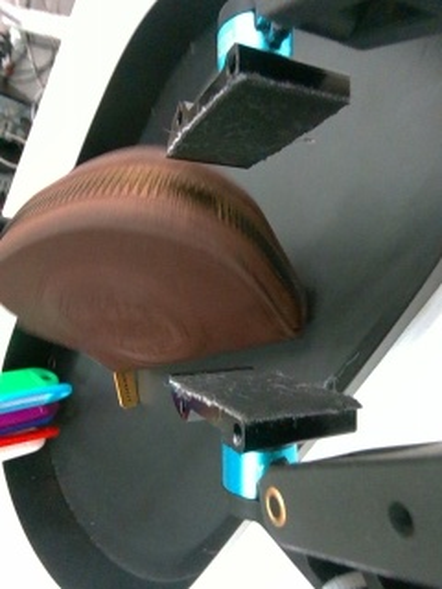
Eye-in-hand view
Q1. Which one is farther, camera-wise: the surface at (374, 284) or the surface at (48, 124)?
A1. surface at (48, 124)

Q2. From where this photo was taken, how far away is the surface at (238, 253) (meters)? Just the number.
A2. 0.114

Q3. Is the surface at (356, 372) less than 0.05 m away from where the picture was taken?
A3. no

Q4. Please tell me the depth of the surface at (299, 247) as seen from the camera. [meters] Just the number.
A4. 0.153

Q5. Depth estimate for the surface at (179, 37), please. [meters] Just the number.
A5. 0.171

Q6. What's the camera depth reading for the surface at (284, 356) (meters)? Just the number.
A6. 0.157

